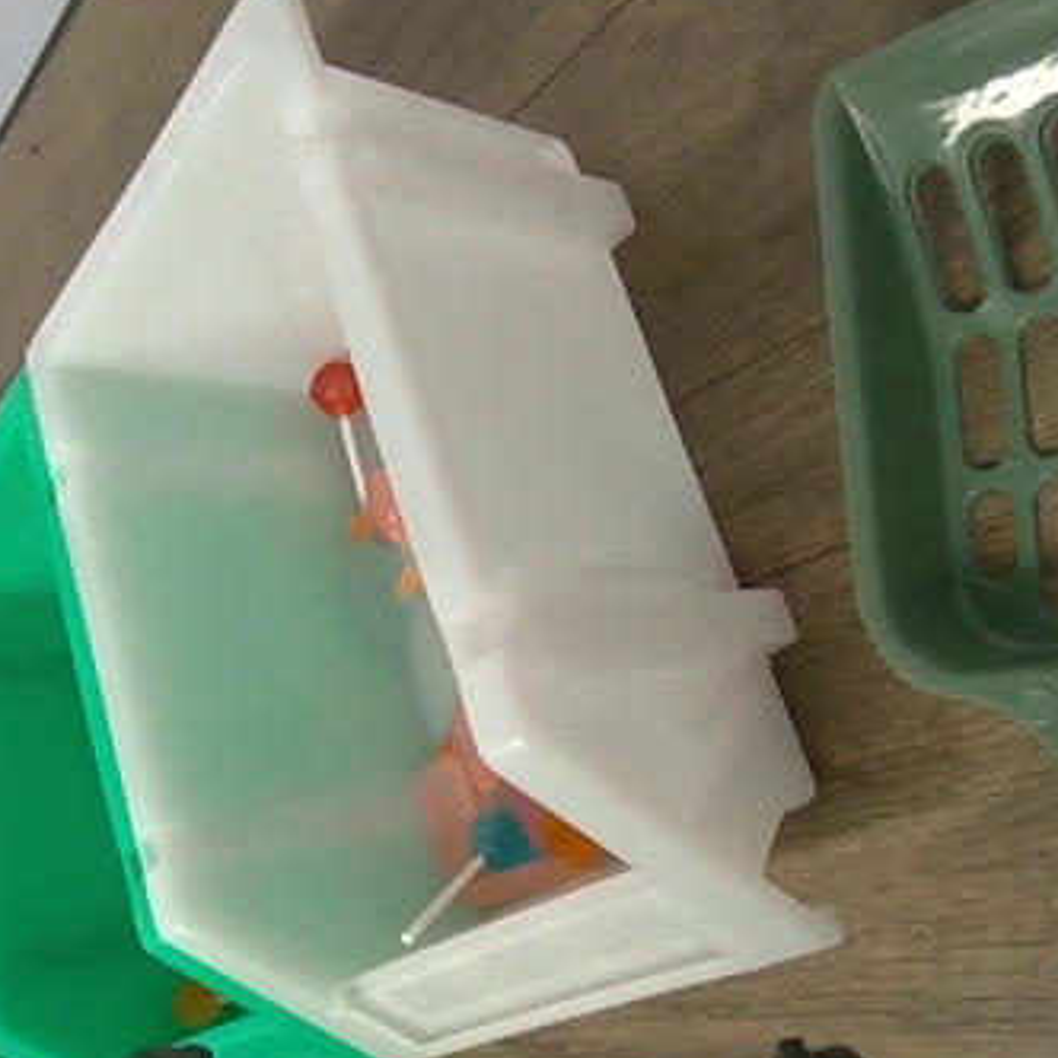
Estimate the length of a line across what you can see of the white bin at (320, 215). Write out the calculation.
Real span ≈ 13.3 cm
Opposite edges: (76, 581), (672, 429)
Apparent span = sqrt((672 - 76)^2 + (581 - 429)^2) = 615 px
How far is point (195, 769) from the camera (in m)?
0.266
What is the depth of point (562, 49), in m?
0.266
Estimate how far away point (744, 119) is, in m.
0.231
